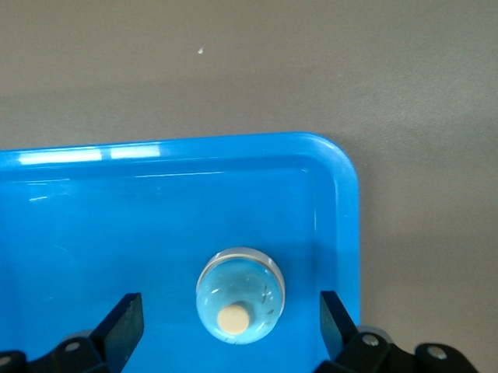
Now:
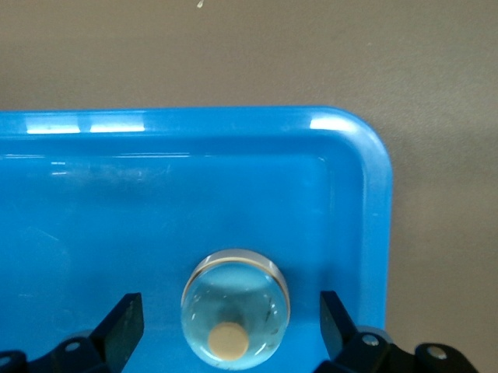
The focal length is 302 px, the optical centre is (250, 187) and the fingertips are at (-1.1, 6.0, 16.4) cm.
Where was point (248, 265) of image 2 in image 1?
[247, 260]
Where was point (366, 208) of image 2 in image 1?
[338, 211]
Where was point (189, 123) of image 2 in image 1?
[192, 149]
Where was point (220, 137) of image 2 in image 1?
[219, 159]
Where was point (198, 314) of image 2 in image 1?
[209, 300]
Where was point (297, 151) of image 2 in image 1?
[285, 165]
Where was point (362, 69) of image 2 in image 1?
[335, 96]
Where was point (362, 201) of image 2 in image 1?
[335, 205]
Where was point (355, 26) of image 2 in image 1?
[327, 61]
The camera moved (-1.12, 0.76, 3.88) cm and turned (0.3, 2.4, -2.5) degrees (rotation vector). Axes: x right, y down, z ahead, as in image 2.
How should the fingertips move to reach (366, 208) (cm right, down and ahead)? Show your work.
In image 1: (338, 211)
Lens distortion: small
Corrected for the turn = (338, 211) rotated by (-0.3, -2.4, 2.5) degrees = (323, 216)
Parallax in x = 323 - 366 = -43 px
Pixels from centre = 323 - 250 = 73 px
Depth = (focal length * move right - pixels from centre * move ahead) / parallax = (302 * (-1.12) - 73 * 3.88) / (-43) = (-338.24 - 283.24) / (-43) = -621.48 / (-43) = 14.5 cm
Right of the camera = (x - centre x) * depth / focal length = (366 - 250) * 14.5 / 302 = 5.6 cm
Down from the camera = (y - centre y) * depth / focal length = (208 - 187) * 14.5 / 302 = 1.0 cm
Offset = (right, down, depth) - fingertips = (5.6, 1.0, 14.5) - (-1.1, 6.0, 16.4) = (6.7, -5.0, -1.9) cm
Between the fingers? no
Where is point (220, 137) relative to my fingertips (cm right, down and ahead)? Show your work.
In image 1: (219, 159)
Lens distortion: small
Corrected for the turn = (219, 159) rotated by (-0.3, -2.4, 2.5) degrees = (207, 159)
Parallax in y = 159 - 137 = 22 px
Pixels from centre = 159 - 187 = -28 px
Depth = (focal length * move down - pixels from centre * move ahead) / parallax = (302 * 0.76 - (-28) * 3.88) / 22 = (229.52 - (-108.64)) / 22 = 338.16 / 22 = 15.4 cm
Right of the camera = (x - centre x) * depth / focal length = (220 - 250) * 15.4 / 302 = -1.5 cm
Down from the camera = (y - centre y) * depth / focal length = (137 - 187) * 15.4 / 302 = -2.5 cm
Offset = (right, down, depth) - fingertips = (-1.5, -2.5, 15.4) - (-1.1, 6.0, 16.4) = (-0.4, -8.5, -1.0) cm
Between the fingers? no
